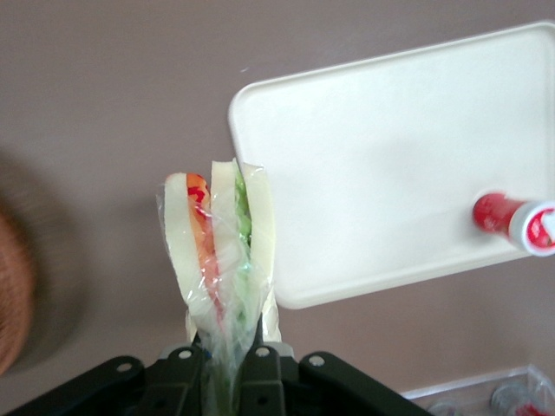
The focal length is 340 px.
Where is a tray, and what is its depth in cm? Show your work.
Pixel: (381, 156)
Endpoints: (387, 55), (435, 277)
Span in the image = √((435 - 387)² + (277 - 55)²) = 227 px
True span ≈ 27.4 cm
Depth = focal length · true span / span in the image = 340 · 27.4 / 227 = 41.0 cm
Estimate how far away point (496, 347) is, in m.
0.46
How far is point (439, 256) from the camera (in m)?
0.42
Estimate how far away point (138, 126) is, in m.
0.37
